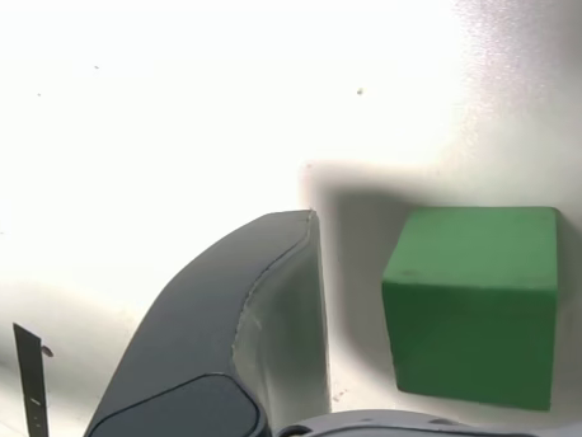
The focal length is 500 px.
### Does the green cube located at (470, 276) have a width below 3 inches?
Yes.

### To bring the green cube located at (470, 276) to the narrow black strip, should the robot move it toward the left or the right side of the image?
Left.

### If someone dragged the green cube located at (470, 276) to the narrow black strip, would that drag bring the object closer to the camera or farther from it?
Farther.

### To land on the green cube located at (470, 276), should the narrow black strip move up or down on screen?
Up.

